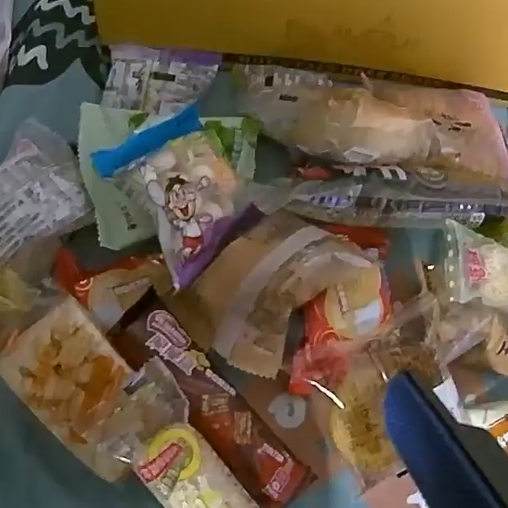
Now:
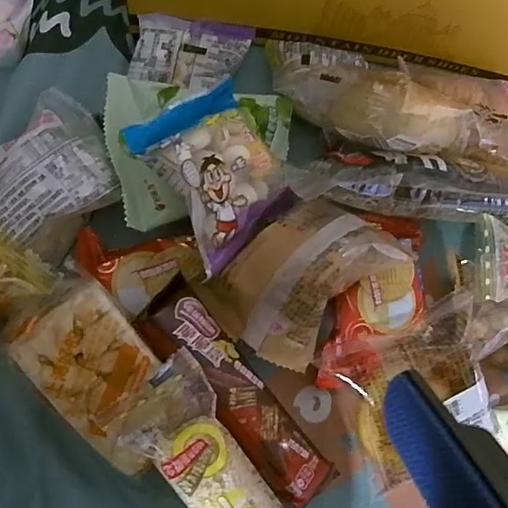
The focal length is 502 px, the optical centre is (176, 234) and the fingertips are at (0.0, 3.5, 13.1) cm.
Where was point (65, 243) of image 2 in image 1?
[45, 263]
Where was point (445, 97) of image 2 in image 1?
[405, 109]
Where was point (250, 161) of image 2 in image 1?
[215, 180]
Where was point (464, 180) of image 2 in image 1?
[424, 187]
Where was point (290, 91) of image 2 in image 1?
[253, 112]
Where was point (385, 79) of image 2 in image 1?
[341, 95]
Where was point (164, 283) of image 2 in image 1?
[136, 298]
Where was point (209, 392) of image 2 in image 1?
[182, 399]
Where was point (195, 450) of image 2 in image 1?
[170, 454]
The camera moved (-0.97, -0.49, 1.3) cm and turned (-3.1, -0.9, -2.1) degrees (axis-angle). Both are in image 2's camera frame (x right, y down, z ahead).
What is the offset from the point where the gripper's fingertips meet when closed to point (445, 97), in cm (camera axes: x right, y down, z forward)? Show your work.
Same point in image 1: (405, 109)
Lens distortion: too large to triangulate
Depth ≈ 22.7 cm
Right of the camera ≈ 14.0 cm
Down from the camera ≈ -7.1 cm
From the fingertips = (right, down, depth) - fingertips = (14.0, -7.1, 22.7) - (0.0, 3.5, 13.1) = (14.0, -10.6, 9.6) cm
Would closing now pinch that exact spot? no
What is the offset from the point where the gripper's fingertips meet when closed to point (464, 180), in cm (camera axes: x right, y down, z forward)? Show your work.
Same point in image 1: (424, 187)
Lens distortion: too large to triangulate
Depth ≈ 21.1 cm
Right of the camera ≈ 13.8 cm
Down from the camera ≈ -2.6 cm
From the fingertips = (right, down, depth) - fingertips = (13.8, -2.6, 21.1) - (0.0, 3.5, 13.1) = (13.8, -6.1, 8.0) cm
Would closing now pinch that exact spot? no
